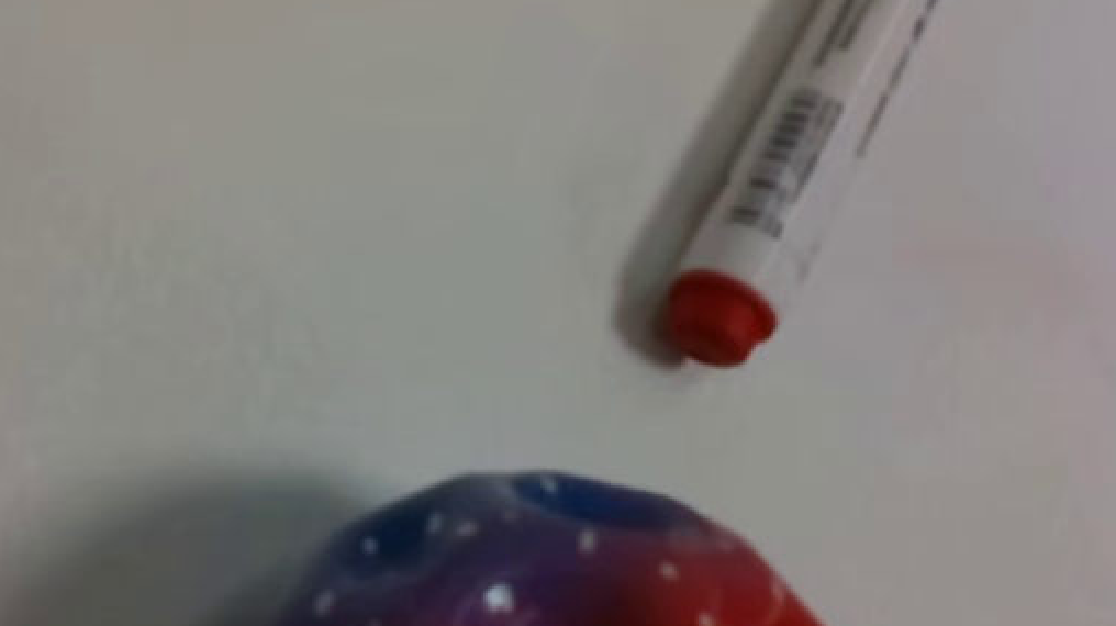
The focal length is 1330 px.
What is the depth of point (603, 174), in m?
0.18
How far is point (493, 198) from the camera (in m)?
0.17
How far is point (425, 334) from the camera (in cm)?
16.5
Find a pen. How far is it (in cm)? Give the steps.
Position in the image: (756, 244)
Edges: (772, 99), (865, 148)
Apparent size = √((865 - 772)² + (148 - 99)²) = 105 px
Physical size ≈ 1.5 cm
Depth = focal length · physical size / apparent size = 1330 · 1.5 / 105 = 19.0 cm
